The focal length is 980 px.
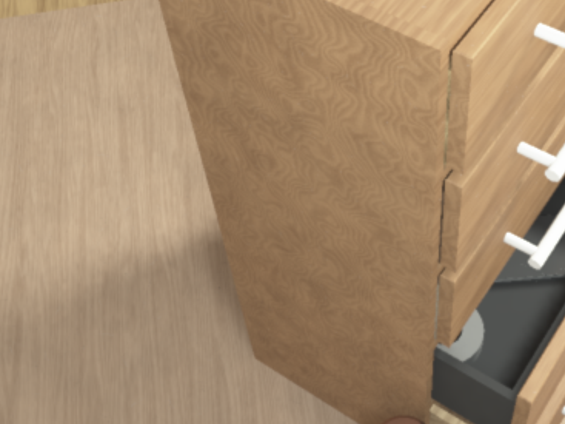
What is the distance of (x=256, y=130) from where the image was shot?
2.205 feet

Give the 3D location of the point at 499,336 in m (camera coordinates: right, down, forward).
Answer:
(0.199, 0.114, 0.891)

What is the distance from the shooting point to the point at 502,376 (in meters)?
0.87

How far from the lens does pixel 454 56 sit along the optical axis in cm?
50.5

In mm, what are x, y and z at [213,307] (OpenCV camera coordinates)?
(-76, 104, 1084)

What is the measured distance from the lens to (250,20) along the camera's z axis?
57.7 cm

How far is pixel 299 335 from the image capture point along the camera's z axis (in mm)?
912

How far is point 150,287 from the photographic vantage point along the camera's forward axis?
1.11 m

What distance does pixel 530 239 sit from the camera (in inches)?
36.86

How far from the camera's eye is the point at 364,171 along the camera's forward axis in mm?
623

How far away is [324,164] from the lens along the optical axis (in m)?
0.65

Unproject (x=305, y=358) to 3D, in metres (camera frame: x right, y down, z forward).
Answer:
(0.022, 0.140, 0.947)
